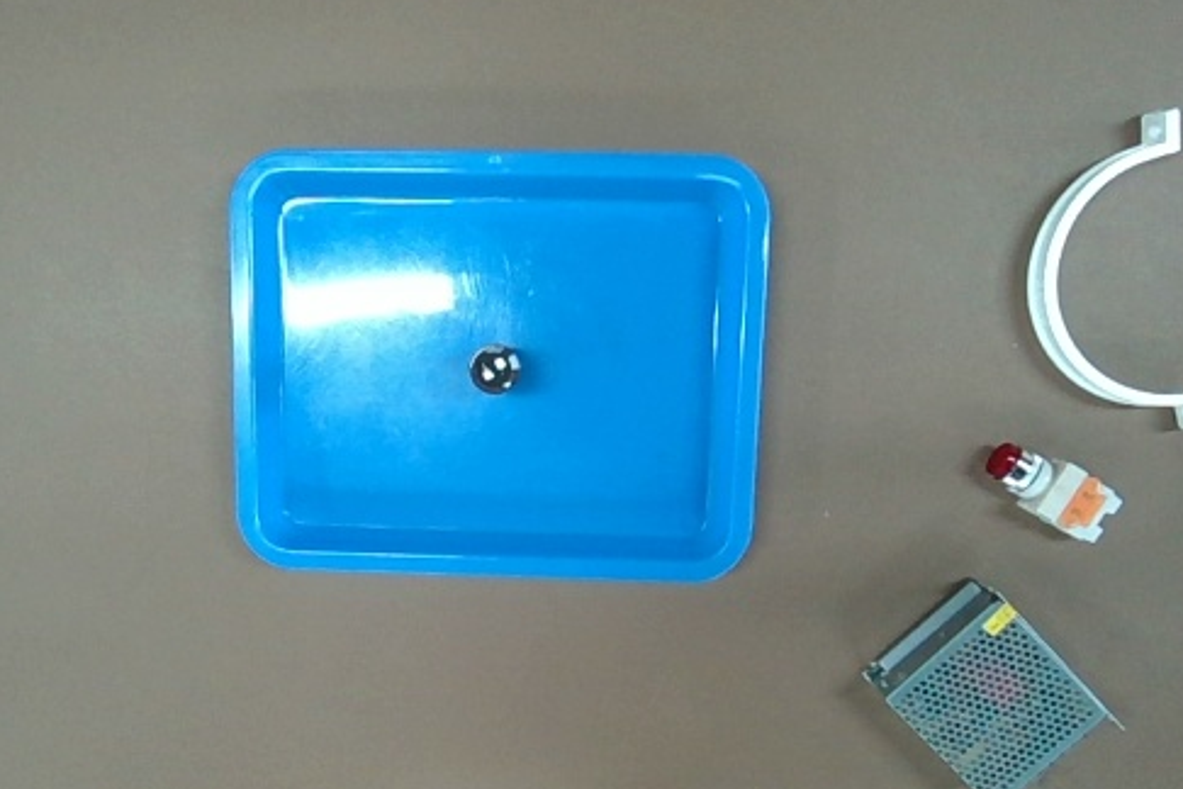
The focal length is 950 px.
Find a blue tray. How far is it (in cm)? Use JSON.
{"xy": [587, 446], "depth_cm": 62.9}
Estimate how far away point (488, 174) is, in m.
0.58
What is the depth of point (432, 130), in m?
0.60
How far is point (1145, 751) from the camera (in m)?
0.65
